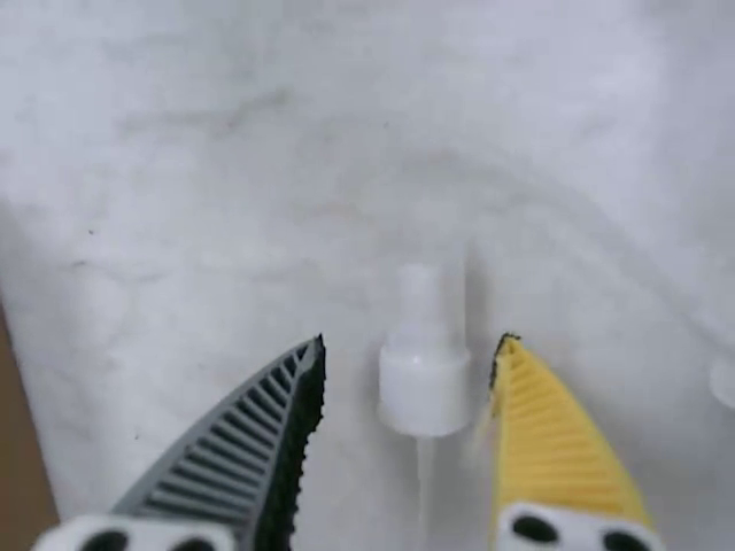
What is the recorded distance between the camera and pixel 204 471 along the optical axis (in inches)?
3.40

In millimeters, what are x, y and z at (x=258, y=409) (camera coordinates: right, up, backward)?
(-20, -26, -102)

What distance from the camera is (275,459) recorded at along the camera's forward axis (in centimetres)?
9.1

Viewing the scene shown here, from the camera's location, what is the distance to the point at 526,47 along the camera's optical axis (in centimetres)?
11.6

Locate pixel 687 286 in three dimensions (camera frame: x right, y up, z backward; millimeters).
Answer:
(80, -3, -127)

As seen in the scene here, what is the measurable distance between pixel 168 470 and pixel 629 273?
0.112m

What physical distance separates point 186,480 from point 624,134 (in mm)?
115

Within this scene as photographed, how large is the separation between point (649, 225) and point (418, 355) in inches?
2.49

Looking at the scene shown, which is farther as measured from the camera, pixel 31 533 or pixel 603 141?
pixel 31 533

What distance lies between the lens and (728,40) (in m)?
0.111

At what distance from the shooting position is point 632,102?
117 mm

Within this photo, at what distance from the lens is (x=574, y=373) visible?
5.49 inches

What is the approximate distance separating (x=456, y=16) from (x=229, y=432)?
9.8 centimetres

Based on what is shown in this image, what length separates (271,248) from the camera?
142mm

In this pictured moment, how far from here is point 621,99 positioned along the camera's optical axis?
0.384 ft

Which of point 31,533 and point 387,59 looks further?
point 31,533

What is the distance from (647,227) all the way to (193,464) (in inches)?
4.40

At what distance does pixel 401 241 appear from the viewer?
0.446ft

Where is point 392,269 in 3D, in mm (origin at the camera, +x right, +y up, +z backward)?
(9, 1, -138)

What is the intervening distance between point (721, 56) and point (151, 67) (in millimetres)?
132

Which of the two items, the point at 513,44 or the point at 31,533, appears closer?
the point at 513,44
